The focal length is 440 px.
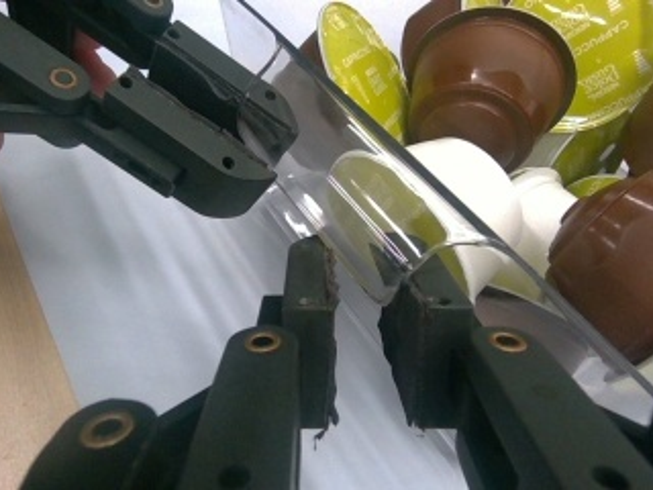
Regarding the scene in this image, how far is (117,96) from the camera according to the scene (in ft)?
0.295

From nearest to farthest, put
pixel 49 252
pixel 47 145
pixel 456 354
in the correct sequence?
pixel 456 354
pixel 49 252
pixel 47 145

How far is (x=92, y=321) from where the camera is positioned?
178mm

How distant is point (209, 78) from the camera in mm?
110

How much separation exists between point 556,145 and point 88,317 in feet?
0.625

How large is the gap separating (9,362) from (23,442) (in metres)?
0.033

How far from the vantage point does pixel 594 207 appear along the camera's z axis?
0.105 meters

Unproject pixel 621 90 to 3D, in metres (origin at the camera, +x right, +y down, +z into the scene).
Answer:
(0.096, -0.050, 0.145)

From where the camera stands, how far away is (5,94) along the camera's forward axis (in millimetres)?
86

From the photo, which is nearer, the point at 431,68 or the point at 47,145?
the point at 431,68

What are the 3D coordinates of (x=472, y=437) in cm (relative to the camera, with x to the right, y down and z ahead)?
(2.2, 2.9, 6.7)

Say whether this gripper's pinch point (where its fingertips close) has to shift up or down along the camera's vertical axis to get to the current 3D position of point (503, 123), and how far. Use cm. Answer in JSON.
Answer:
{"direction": "up", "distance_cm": 3.9}

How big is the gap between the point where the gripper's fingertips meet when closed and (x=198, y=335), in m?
0.090

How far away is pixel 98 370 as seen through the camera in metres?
0.168

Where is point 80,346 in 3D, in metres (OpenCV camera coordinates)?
(-0.098, 0.040, 0.173)

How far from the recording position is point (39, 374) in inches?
6.61

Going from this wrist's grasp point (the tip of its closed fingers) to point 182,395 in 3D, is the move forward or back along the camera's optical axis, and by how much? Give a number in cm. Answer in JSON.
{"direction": "forward", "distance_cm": 5.1}

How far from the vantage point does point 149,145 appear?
0.097m

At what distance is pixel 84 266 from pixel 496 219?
17.2cm

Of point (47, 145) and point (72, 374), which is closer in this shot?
point (72, 374)

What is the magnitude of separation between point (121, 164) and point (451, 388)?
0.272 ft

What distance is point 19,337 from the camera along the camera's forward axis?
17.6 cm

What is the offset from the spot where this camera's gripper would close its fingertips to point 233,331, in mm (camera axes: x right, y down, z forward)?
(-44, 26, 64)

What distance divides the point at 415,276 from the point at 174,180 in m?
0.057

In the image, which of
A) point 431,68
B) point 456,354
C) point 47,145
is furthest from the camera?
point 47,145

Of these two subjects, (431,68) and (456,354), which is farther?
(431,68)

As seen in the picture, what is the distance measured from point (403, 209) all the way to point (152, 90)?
0.059m
